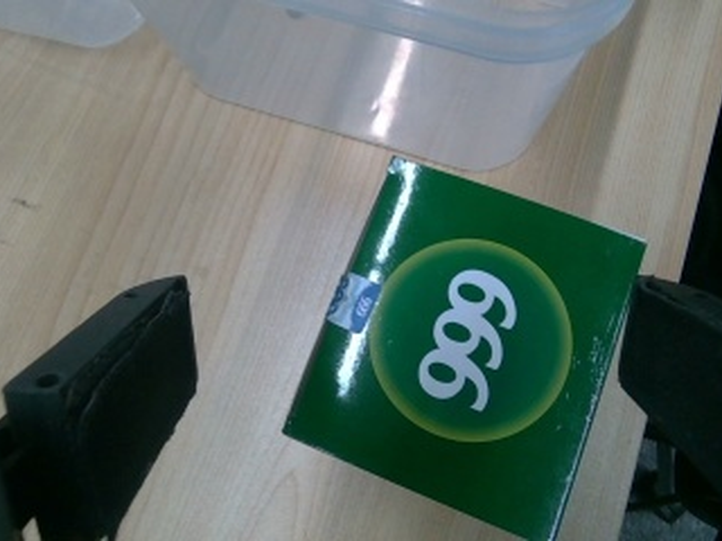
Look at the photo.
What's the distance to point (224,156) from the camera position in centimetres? about 23.6 cm
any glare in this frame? Yes, bright reflections on shiny surfaces
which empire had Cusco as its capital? Cusco was the capital of the Inca Empire.
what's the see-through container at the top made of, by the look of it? It looks like clear plastic.
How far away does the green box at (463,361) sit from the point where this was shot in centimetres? about 13.2 cm
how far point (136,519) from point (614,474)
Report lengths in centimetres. about 19.7 cm
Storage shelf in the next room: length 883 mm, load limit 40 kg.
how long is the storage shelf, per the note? The storage shelf is 883 mm long.
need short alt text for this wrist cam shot Green box between black gripper fingers
